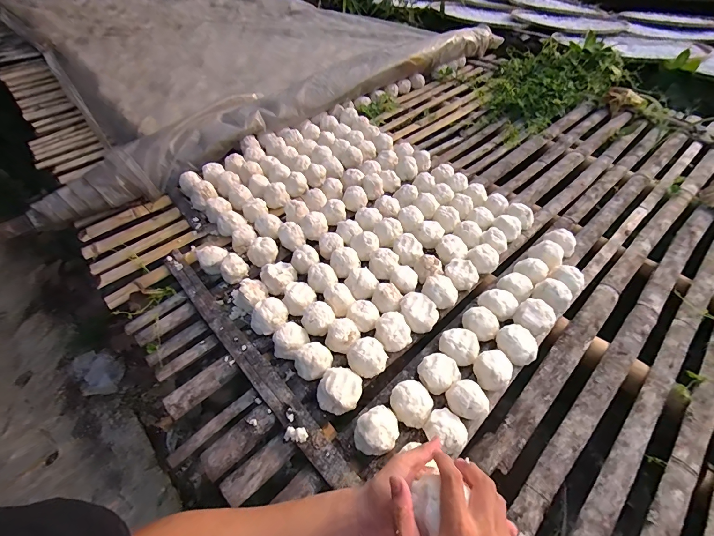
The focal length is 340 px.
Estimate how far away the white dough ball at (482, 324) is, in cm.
73.2
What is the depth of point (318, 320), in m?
0.707
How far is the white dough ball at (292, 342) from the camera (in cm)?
70.3
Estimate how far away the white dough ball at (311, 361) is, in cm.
66.7
